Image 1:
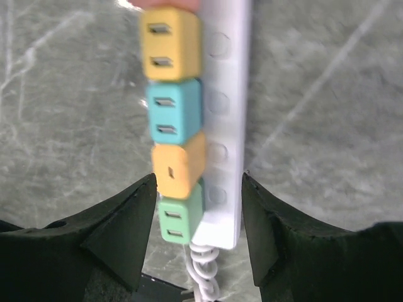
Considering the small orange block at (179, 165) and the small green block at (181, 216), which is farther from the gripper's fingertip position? the small green block
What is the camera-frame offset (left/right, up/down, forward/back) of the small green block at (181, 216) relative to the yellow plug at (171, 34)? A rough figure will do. 0.00 m to the right, 0.12 m down, 0.05 m forward
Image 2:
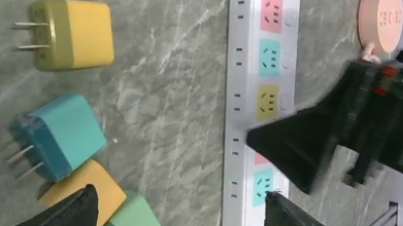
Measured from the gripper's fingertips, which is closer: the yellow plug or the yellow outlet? the yellow plug
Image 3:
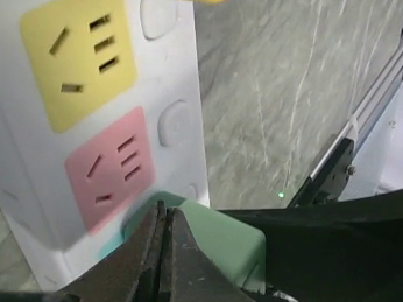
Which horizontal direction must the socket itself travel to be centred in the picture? right
